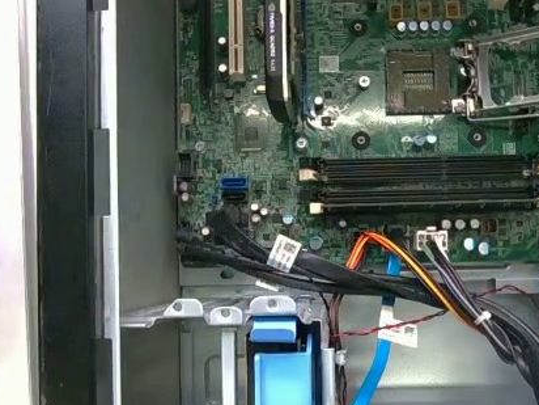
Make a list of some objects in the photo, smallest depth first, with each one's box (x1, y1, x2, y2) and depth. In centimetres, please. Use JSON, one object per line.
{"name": "blue plastic latch", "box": [250, 316, 297, 343], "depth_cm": 19.3}
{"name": "black cable bundle", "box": [177, 211, 438, 307], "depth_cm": 27.7}

